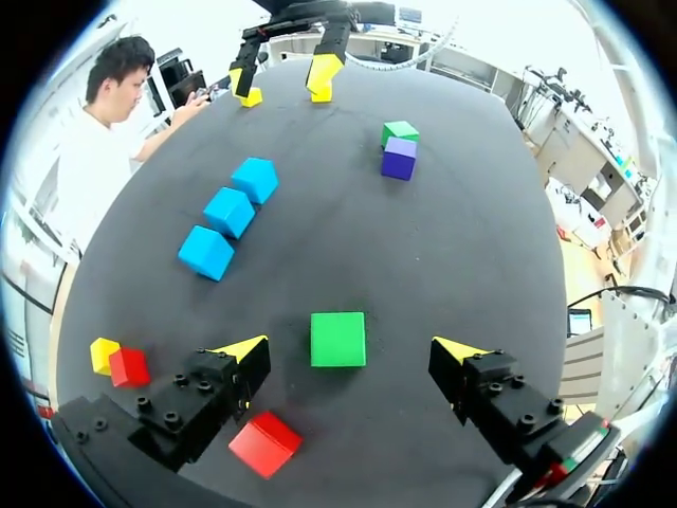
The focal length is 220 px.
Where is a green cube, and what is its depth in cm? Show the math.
Location: (339, 339)
Edges: (310, 339), (365, 339)
Size in pixels = 365 - 310 = 55 px
Actual size: about 3.0 cm
Depth = focal length * actual size / size in pixels = 220 * 3.0 / 55 = 12.0 cm
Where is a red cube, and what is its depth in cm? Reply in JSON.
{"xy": [266, 442], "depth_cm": 8.7}
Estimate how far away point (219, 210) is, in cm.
15.8
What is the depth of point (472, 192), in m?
0.209
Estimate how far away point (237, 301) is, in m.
0.155
